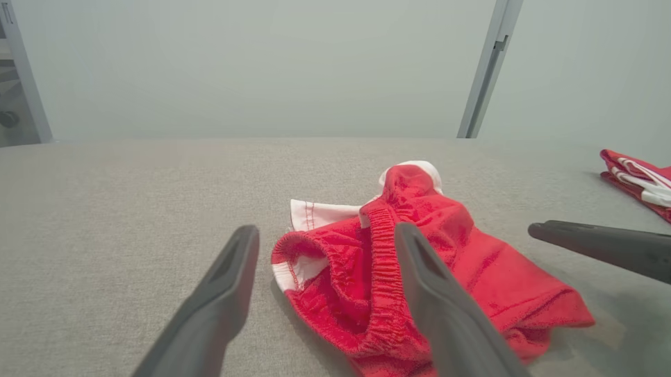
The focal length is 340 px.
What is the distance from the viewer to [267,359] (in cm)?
20.3

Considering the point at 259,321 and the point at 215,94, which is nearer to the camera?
the point at 259,321

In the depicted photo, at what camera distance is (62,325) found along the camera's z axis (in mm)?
204

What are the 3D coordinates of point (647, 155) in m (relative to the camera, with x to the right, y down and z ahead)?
(1.011, -0.106, 1.102)

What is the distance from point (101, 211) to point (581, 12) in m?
1.025

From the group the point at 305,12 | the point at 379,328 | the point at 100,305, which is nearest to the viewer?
the point at 379,328

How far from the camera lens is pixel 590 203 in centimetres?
39.1

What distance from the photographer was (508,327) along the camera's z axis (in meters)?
0.199

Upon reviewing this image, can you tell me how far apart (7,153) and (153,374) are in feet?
1.582

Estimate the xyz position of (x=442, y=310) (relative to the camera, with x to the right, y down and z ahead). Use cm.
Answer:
(2.3, 2.6, 7.3)

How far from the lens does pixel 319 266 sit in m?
0.236

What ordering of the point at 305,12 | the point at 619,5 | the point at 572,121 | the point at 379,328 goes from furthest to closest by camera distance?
the point at 572,121, the point at 619,5, the point at 305,12, the point at 379,328

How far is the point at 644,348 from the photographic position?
0.240 meters

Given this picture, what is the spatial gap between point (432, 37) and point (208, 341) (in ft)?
2.654

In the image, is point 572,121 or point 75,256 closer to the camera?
point 75,256

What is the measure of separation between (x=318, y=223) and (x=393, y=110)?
0.615m

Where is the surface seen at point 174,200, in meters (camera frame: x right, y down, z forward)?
(-0.151, 0.012, 0.320)

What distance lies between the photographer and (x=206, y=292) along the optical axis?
78 millimetres

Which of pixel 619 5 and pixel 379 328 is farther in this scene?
pixel 619 5

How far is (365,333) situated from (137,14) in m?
0.688

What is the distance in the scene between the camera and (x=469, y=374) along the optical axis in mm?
62

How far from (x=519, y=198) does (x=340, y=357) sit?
27.5 cm

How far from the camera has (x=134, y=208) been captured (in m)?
0.305
